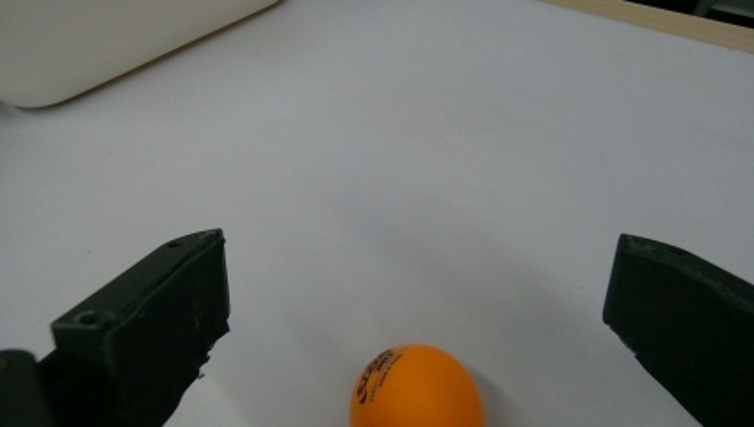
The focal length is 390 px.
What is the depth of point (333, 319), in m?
0.157
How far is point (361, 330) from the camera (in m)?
0.154
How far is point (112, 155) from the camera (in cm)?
23.1
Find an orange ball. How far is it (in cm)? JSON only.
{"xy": [415, 388], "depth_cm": 10.6}
